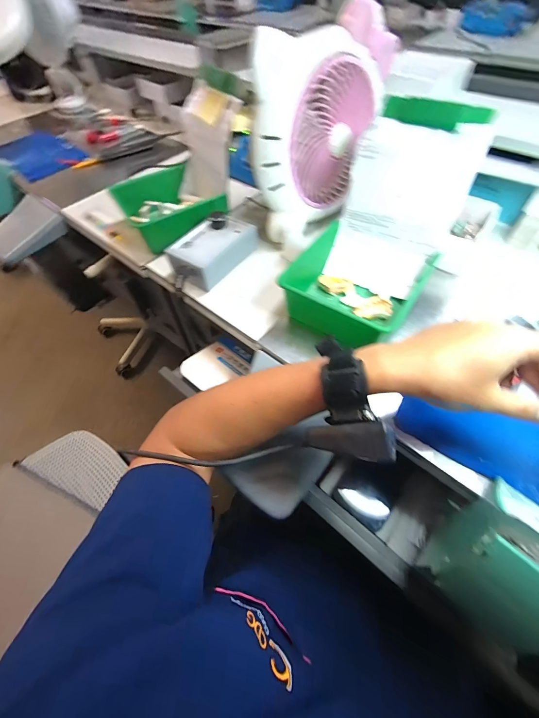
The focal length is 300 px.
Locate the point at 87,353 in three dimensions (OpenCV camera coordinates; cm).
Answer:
(-83.8, -2.6, 138.2)

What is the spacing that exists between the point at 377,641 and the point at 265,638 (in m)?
0.187

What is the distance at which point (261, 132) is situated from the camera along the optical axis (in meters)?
0.400

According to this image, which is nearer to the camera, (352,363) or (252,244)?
(352,363)

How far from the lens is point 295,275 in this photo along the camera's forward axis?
0.420 m

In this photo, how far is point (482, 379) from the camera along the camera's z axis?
0.731 ft

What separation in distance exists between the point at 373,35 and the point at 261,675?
0.711m

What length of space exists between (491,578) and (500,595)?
12 mm

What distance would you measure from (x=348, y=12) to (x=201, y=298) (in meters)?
0.418

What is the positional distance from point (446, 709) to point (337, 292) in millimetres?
467

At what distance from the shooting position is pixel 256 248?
1.691 feet

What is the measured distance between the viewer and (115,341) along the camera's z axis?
142.5 centimetres

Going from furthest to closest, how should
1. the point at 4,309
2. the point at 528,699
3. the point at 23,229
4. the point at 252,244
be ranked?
the point at 4,309
the point at 23,229
the point at 252,244
the point at 528,699

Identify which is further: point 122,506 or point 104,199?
point 104,199

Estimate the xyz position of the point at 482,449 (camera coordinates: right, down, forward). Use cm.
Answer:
(22.7, 9.7, 32.1)

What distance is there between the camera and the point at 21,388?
125.3 cm

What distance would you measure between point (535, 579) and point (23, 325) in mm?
2055

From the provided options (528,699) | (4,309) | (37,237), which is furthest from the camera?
(4,309)

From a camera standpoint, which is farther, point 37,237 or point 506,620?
point 37,237

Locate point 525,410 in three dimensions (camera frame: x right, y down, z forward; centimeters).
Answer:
(20.2, 4.0, 23.7)

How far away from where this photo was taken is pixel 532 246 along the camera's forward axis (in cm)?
48.0

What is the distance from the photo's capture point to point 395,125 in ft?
1.209

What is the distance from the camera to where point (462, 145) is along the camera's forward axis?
34.2cm
